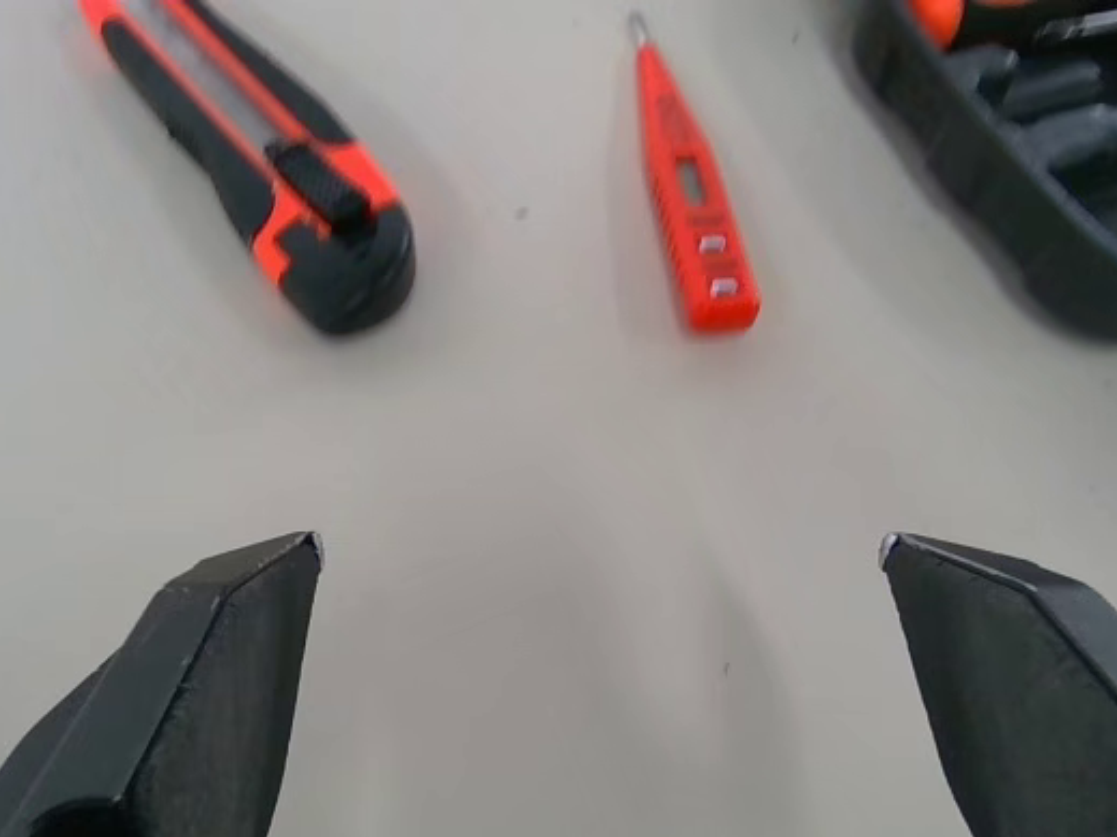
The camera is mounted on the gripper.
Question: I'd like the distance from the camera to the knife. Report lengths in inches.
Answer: 7.9

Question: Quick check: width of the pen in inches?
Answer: 0.7

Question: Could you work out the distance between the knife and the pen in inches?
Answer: 4.1

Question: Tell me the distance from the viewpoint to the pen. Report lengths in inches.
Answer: 8.2

